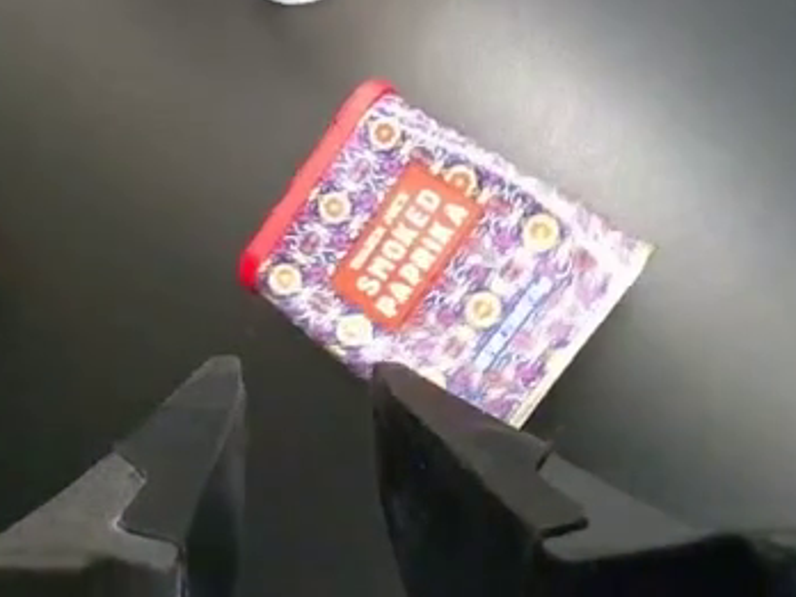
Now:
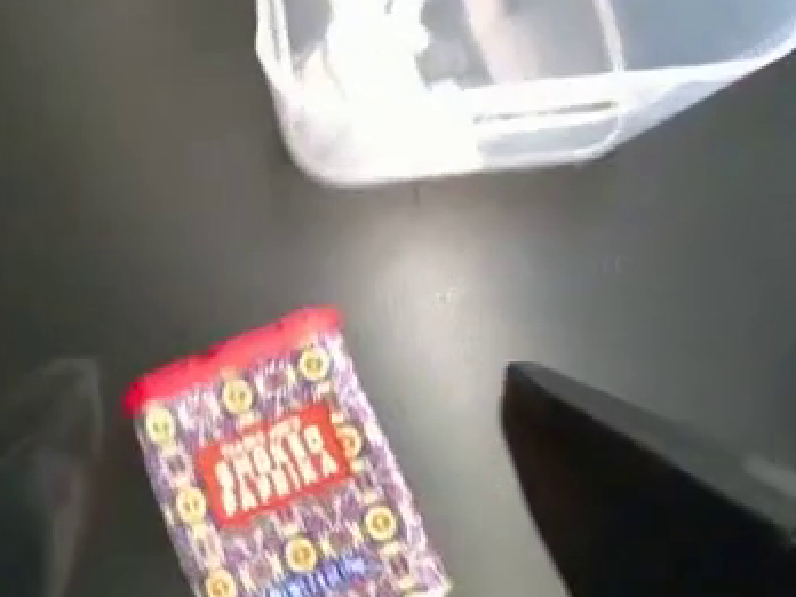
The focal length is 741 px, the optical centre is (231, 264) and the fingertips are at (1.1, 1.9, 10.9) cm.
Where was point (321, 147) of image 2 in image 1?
out of view
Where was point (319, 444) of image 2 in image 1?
[436, 201]
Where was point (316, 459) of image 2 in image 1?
[441, 216]
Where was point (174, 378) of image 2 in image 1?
[272, 230]
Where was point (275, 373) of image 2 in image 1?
[355, 165]
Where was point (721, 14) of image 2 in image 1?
out of view
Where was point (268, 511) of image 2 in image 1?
[428, 291]
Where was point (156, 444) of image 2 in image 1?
[289, 296]
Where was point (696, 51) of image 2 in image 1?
out of view
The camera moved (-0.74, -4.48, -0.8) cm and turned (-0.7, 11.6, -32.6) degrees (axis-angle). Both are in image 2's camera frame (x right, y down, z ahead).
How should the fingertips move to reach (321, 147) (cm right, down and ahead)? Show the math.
Same point in image 1: out of view, so can't triangulate
Depth by eye ≈ 23.6 cm
Right of the camera = (x − centre x) × depth ÷ focal length = (321 − 231) × 23.6 ÷ 741 = 2.9 cm
Down from the camera = (y − centre y) × depth ÷ focal length = (147 − 264) × 23.6 ÷ 741 = -3.7 cm
From the fingertips = (right, down, depth) − fingertips = (2.9, -3.7, 23.6) − (1.1, 1.9, 10.9) = (1.8, -5.6, 12.7) cm
Between the fingers? no
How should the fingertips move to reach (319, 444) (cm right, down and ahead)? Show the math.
Same point in image 1: (436, 201)
Lens distortion: small
Without the rotation = (436, 201) rotated by (0.7, -11.6, 32.6) degrees = (293, 270)
Disparity in y = 270 − 444 = -174 px
Pixels from centre = 270 − 264 = 6 px
Depth = (focal length × move down − pixels from centre × move ahead) ÷ disparity = (741 × (-4.48) − 6 × (-0.8)) ÷ (-174) = (-3319.68 − (-4.8)) ÷ (-174) = -3314.88 ÷ (-174) = 19.1 cm
Right of the camera = (x − centre x) × depth ÷ focal length = (319 − 231) × 19.1 ÷ 741 = 2.3 cm
Down from the camera = (y − centre y) × depth ÷ focal length = (444 − 264) × 19.1 ÷ 741 = 4.6 cm
From the fingertips = (right, down, depth) − fingertips = (2.3, 4.6, 19.1) − (1.1, 1.9, 10.9) = (1.2, 2.7, 8.2) cm
Between the fingers? no
